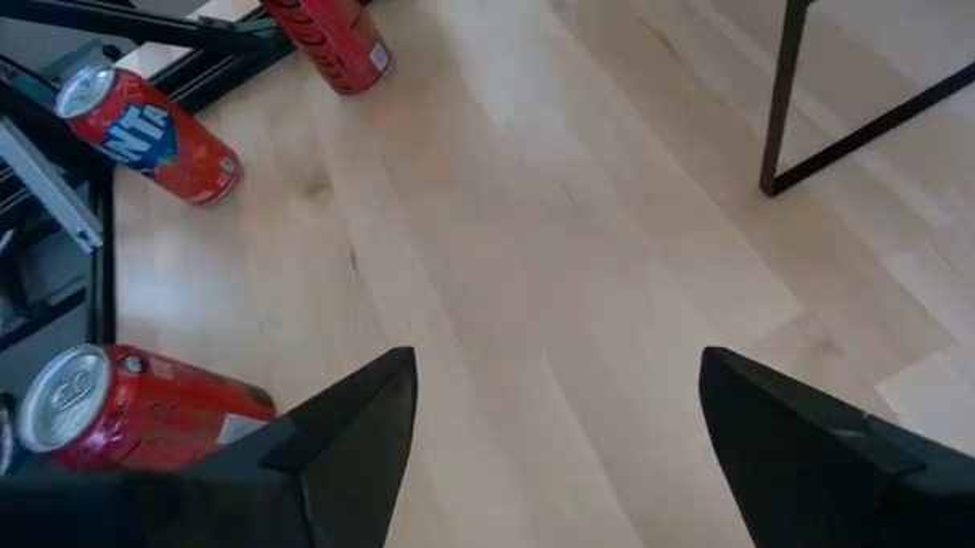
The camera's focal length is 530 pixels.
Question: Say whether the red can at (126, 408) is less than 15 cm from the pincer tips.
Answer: nope

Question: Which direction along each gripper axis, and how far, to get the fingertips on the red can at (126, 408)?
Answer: left 20.6 cm, down 9.3 cm and forward 12.7 cm

